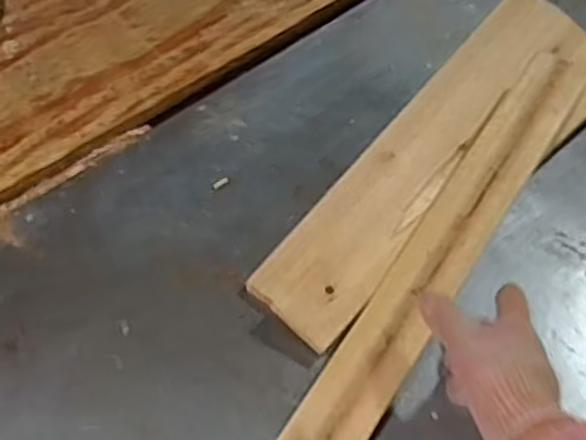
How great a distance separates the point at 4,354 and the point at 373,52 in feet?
1.611

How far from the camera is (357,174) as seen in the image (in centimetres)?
72.2

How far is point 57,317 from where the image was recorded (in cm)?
65.4

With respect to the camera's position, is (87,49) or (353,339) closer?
(353,339)

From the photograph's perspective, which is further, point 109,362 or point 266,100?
point 266,100

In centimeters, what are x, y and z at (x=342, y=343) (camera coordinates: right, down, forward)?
(4.1, 10.3, 60.7)

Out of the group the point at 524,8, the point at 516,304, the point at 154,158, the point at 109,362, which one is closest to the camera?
the point at 516,304

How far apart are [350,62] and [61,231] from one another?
0.355 m

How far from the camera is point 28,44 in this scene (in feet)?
2.686

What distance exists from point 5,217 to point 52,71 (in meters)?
0.177

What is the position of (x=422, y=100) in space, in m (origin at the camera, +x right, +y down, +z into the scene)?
(0.138, -0.126, 0.779)

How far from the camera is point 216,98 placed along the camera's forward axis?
0.783 m

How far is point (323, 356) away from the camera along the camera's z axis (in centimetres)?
61.3

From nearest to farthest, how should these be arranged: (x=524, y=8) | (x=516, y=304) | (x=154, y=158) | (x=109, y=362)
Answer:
(x=516, y=304)
(x=109, y=362)
(x=154, y=158)
(x=524, y=8)

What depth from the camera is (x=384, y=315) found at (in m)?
0.611

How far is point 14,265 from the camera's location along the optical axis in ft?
2.235

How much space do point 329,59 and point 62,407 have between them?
0.452 meters

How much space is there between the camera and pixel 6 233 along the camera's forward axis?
70.0 centimetres

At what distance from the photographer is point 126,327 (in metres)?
0.645

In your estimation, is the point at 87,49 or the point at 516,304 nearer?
the point at 516,304

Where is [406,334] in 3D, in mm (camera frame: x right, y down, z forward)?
(95, 96, 605)

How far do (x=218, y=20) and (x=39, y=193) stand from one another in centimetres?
27.6

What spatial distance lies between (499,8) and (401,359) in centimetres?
46.6
